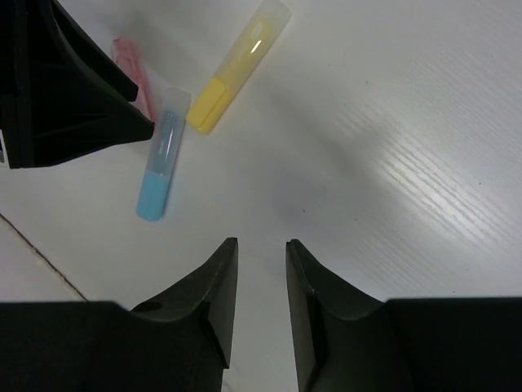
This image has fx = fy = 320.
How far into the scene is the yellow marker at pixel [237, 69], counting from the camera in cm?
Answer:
24.8
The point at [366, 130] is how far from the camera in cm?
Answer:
23.8
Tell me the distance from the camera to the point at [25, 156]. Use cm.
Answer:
16.8
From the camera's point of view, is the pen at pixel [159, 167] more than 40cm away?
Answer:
no
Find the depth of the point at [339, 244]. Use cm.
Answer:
25.7
